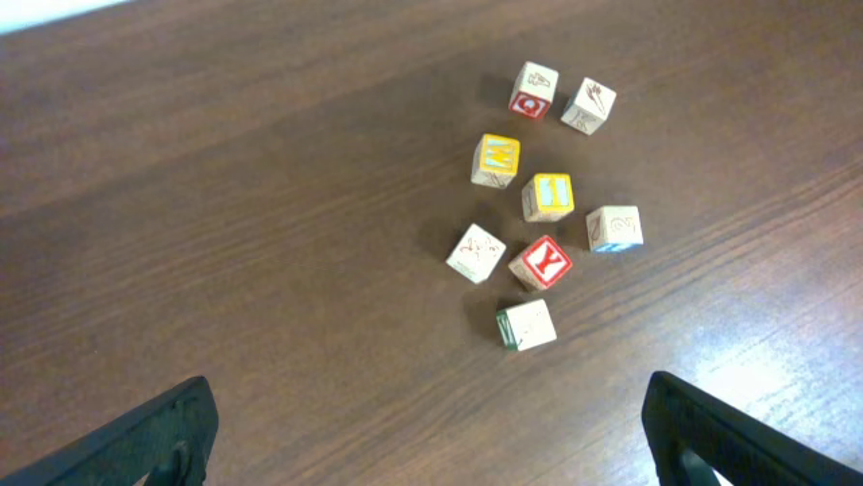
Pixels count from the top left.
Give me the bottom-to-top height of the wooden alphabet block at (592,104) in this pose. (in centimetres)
3.2
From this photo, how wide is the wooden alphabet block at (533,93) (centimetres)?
3.3
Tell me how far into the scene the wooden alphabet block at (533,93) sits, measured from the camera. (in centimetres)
36.6
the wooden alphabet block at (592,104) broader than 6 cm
no
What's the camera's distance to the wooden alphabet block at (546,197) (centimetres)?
34.4
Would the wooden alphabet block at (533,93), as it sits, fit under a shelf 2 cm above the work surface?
no
